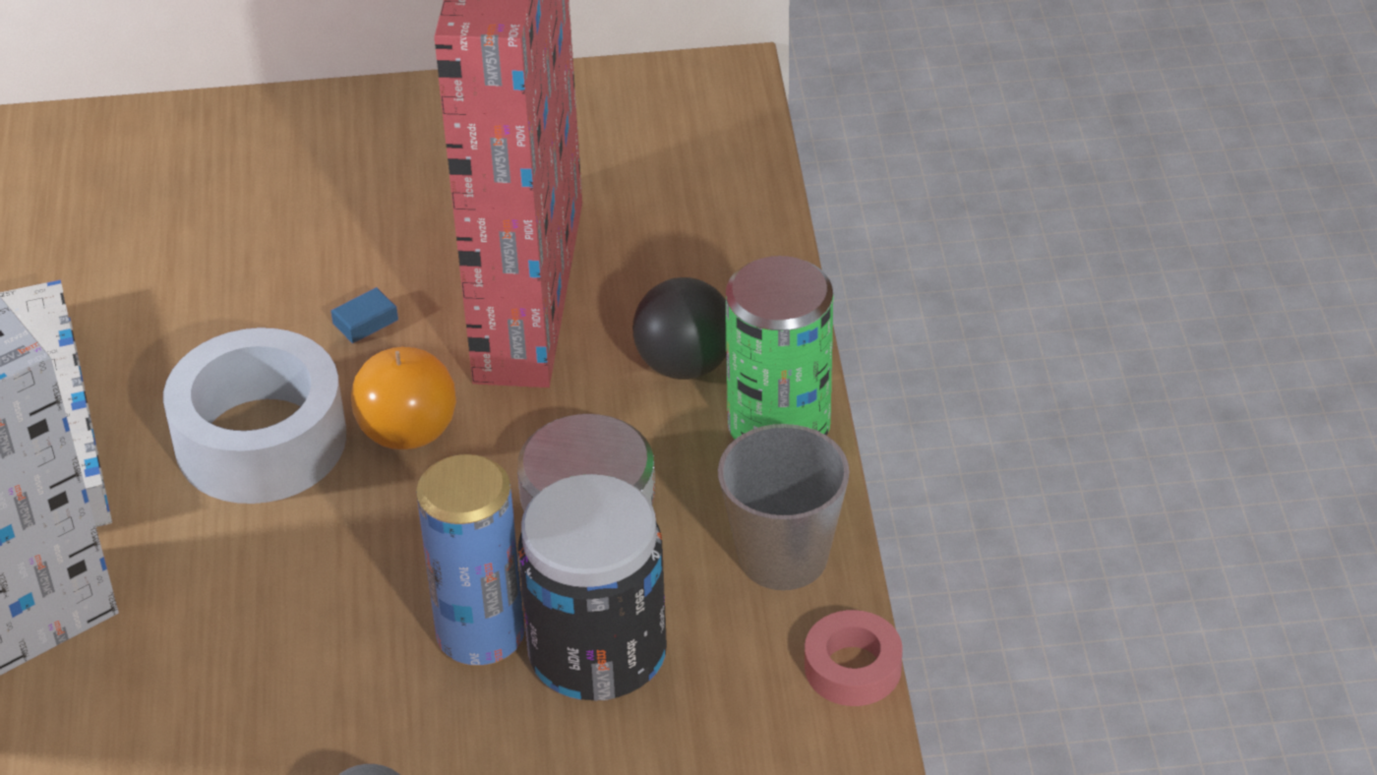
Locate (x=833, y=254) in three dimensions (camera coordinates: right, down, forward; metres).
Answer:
(0.153, -0.140, 2.827)

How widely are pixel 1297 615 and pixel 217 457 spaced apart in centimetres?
117.7

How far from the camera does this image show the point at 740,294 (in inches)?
64.68

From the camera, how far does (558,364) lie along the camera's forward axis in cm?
177.8

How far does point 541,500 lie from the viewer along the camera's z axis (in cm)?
153.3

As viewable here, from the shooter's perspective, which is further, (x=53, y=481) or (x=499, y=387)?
(x=499, y=387)

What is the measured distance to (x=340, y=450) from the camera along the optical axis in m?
1.721

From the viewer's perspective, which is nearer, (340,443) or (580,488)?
(580,488)

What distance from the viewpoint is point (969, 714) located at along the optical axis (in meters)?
2.392

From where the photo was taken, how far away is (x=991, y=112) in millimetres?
2987

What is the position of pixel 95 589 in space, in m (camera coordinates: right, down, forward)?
(-0.354, 0.121, 1.608)

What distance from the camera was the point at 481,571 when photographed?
153.5cm

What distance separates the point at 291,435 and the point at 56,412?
0.646 feet

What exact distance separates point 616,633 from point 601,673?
3.4 cm

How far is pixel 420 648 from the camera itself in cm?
160.8

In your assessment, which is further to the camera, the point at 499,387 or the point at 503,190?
the point at 499,387

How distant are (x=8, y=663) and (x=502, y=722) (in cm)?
29.9

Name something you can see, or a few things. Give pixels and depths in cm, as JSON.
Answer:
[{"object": "box", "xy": [510, 177], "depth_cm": 163.5}, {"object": "cup", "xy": [783, 487], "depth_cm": 165.1}]
